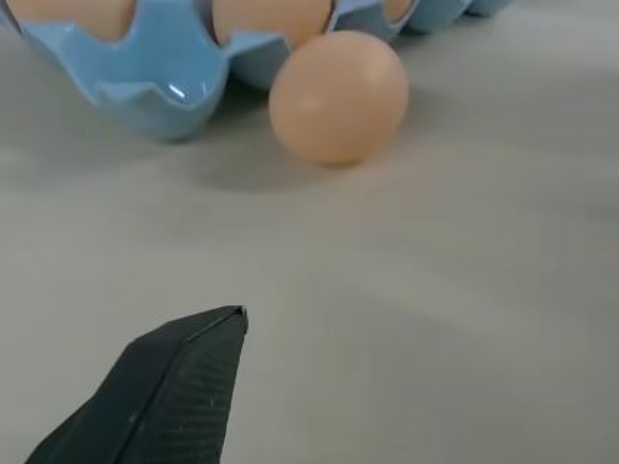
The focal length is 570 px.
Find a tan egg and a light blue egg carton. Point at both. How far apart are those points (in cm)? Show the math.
Tan egg: at (339, 93), depth ≈ 17.1 cm
Light blue egg carton: at (159, 79), depth ≈ 18.8 cm
Gap in the image plane ≈ 6.2 cm
Depth gap = 18.8 − 17.1 = 1.7 cm
Straight-line distance = √(gap in the image plane² + depth gap²) = √(6.2² + 1.7²) = 6.4 cm
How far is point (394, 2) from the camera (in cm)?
20.9
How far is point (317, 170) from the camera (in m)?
0.19
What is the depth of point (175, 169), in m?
0.18
